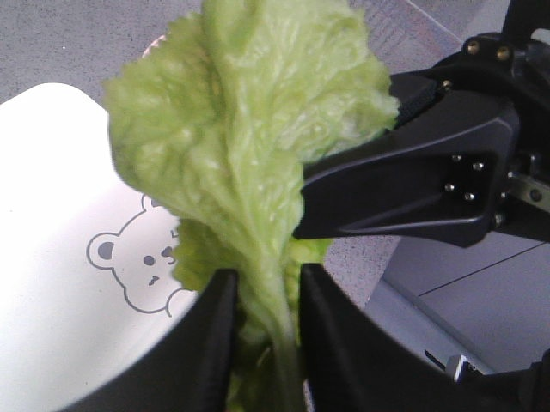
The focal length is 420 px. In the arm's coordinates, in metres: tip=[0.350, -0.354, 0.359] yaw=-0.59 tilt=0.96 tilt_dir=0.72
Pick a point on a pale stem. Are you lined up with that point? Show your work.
Pale stem: pixel (267, 283)
Spot straight below the gripper: (265, 294)
Error right in the picture ~ -0.004 m
Error up in the picture ~ -0.001 m
Picture right, in the arm's axes = (cos(yaw), sin(yaw)) = (cos(-0.59), sin(-0.59)) = (0.831, -0.556)
Picture up, in the arm's axes = (-sin(yaw), cos(yaw)) = (0.556, 0.831)
Move = error right * picture right + error up * picture up = -0.004 * (0.831, -0.556) + (-0.001) * (0.556, 0.831) = (-0.004, 0.001) m
New position = tip + move = (0.350, -0.354) + (-0.004, 0.001) = (0.346, -0.353) m
Distance to move = sqrt((-0.004)**2 + 0.001**2) = 0.004 m
Lined up (within 0.02 m)? 0.004 < 0.02, so yes
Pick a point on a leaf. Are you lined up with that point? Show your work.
Leaf: pixel (249, 130)
Spot straight below the gripper: (265, 294)
Error right in the picture ~ -0.014 m
Error up in the picture ~ 0.037 m
Picture right, in the arm's axes = (cos(yaw), sin(yaw)) = (cos(-0.59), sin(-0.59)) = (0.831, -0.556)
Picture up, in the arm's axes = (-sin(yaw), cos(yaw)) = (0.556, 0.831)
Move = error right * picture right + error up * picture up = -0.014 * (0.831, -0.556) + 0.037 * (0.556, 0.831) = (0.009, 0.039) m
New position = tip + move = (0.350, -0.354) + (0.009, 0.039) = (0.359, -0.315) m
Distance to move = sqrt(0.009**2 + 0.039**2) = 0.040 m
Lined up (within 0.02 m)? 0.040 >= 0.02, so no
